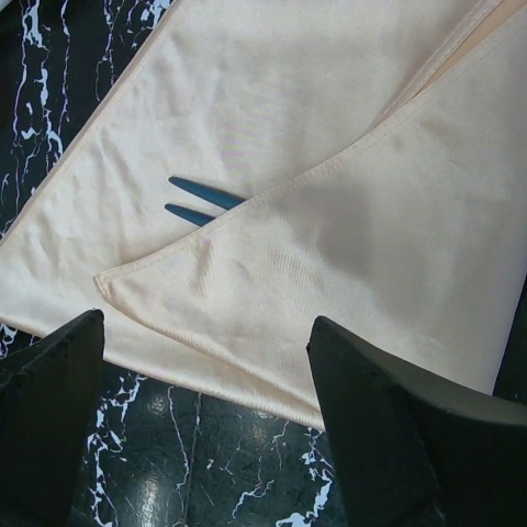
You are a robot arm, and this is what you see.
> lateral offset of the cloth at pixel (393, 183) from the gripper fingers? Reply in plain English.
9.6 cm to the right to line up with the cloth at pixel (393, 183).
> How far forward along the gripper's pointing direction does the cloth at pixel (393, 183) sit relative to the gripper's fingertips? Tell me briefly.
That'd be 8.8 cm.
